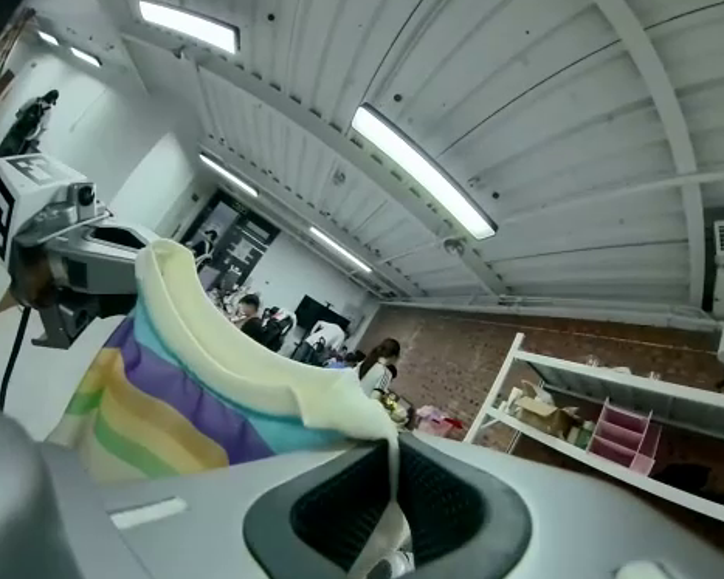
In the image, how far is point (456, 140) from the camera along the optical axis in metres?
1.427

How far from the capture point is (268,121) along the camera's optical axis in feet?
7.739

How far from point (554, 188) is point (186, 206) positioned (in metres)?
5.903

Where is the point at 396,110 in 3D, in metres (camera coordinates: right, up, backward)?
(0.209, 1.307, -1.500)

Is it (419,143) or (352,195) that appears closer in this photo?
(419,143)

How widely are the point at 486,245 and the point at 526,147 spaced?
119.6 centimetres

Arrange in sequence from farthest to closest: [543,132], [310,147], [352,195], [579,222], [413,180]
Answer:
[352,195] > [310,147] > [413,180] > [579,222] > [543,132]

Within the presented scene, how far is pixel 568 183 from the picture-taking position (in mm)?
1099

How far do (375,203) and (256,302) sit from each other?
6.013 ft

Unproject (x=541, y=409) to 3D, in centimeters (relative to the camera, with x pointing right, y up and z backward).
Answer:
(90.1, -59.4, -87.5)

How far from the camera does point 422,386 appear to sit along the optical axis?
2.838 m

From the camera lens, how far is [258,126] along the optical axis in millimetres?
2538

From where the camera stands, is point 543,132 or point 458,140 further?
point 458,140

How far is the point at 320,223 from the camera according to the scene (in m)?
3.941

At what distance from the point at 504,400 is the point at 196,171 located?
232.35 inches

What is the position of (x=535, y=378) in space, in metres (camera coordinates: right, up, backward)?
(1.508, -0.756, -1.610)

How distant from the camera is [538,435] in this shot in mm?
859

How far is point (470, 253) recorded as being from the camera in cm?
239.1

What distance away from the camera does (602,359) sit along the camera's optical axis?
3.870ft

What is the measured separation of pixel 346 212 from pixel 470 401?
298.4 centimetres

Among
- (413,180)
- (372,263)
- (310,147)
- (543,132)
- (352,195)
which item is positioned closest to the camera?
(543,132)

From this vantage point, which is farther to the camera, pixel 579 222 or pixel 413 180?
pixel 413 180

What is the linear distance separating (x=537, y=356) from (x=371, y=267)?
3.054 m
